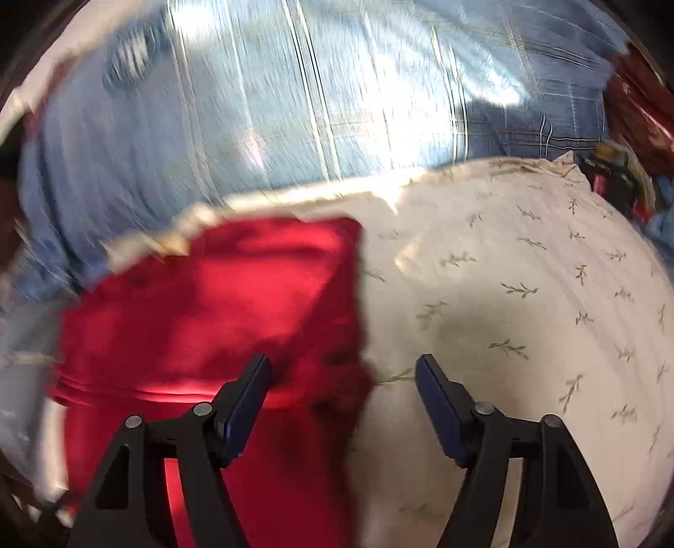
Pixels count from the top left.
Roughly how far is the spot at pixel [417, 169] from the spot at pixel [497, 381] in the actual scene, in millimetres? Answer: 248 mm
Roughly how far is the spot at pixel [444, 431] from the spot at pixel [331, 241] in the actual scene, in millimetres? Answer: 145 mm
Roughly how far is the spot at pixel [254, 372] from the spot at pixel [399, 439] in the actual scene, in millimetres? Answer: 81 mm
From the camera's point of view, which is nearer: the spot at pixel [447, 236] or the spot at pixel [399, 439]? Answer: the spot at pixel [399, 439]
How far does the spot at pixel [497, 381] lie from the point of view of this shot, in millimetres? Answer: 121 mm
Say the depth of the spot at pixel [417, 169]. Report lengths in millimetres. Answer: 278 mm
